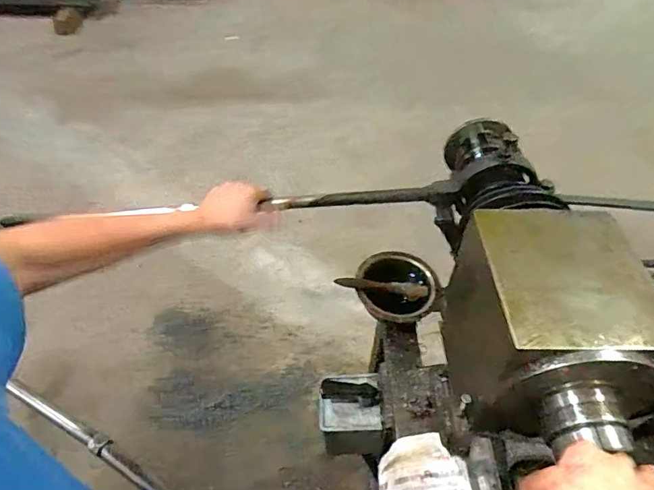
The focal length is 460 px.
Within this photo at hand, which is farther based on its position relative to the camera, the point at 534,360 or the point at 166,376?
the point at 166,376

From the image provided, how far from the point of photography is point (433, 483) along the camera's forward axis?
0.568m

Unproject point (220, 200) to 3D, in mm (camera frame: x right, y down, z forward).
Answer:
(-139, -58, 605)

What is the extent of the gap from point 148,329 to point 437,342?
114.0cm

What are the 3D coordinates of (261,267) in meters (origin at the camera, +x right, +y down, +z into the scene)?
(-0.245, 0.083, 1.736)

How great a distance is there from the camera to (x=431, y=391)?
0.667m

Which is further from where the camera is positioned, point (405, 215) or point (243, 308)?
point (405, 215)

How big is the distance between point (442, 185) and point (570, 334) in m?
0.292

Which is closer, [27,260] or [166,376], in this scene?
[27,260]

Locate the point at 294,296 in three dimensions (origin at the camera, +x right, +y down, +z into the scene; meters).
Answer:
(-0.115, 0.185, 1.677)

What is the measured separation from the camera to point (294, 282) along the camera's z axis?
1.732 m

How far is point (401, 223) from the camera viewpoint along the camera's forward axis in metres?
1.868

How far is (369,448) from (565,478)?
1.437 ft

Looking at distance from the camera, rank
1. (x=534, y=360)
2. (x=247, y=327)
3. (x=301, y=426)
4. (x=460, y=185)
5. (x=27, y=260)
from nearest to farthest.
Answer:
(x=534, y=360), (x=27, y=260), (x=460, y=185), (x=301, y=426), (x=247, y=327)

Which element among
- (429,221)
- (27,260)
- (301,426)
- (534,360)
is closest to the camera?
(534,360)

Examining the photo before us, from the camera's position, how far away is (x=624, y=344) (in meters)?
0.386

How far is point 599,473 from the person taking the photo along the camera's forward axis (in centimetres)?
31.7

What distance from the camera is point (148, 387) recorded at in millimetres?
1452

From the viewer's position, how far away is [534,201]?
0.513 m

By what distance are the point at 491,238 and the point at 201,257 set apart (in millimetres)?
1406

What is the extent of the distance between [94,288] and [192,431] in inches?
24.32

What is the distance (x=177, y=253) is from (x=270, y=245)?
1.109 feet

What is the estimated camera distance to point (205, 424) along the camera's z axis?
1.388 metres
